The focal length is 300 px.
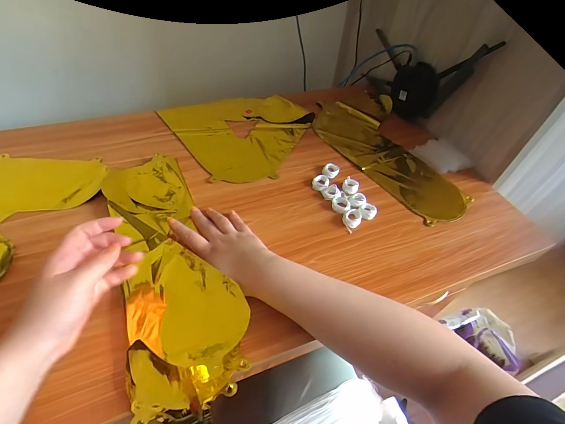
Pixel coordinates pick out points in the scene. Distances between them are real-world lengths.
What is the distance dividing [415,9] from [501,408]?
70.5cm

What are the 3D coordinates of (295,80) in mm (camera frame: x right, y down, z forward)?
(34, -353, 820)

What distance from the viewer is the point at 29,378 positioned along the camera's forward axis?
263 mm

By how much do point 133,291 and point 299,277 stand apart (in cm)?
20.7

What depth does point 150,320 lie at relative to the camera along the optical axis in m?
0.350

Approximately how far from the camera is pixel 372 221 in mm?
499

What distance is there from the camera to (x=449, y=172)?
58.5 cm

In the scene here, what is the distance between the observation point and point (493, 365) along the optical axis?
297 mm

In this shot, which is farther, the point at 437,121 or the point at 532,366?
the point at 532,366

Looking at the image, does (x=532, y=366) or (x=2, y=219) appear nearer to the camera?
(x=2, y=219)

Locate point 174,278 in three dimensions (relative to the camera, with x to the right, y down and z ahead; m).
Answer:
(-0.134, 0.083, 0.380)

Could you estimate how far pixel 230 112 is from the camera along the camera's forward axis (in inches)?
26.62

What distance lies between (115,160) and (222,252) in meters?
0.299

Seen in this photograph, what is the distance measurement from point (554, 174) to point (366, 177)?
17.55 inches

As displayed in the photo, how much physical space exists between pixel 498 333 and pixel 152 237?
104.3 centimetres

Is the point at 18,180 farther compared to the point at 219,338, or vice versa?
the point at 18,180

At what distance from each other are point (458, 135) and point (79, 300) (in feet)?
2.227

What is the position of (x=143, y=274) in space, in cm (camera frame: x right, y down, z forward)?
(-17.9, 8.0, 39.2)

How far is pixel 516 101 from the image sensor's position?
500 millimetres

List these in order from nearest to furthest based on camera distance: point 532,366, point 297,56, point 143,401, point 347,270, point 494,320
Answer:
point 143,401 < point 347,270 < point 297,56 < point 494,320 < point 532,366

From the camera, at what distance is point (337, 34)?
0.886 meters

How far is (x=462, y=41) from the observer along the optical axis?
1.850ft

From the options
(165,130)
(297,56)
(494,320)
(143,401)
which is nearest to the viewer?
(143,401)
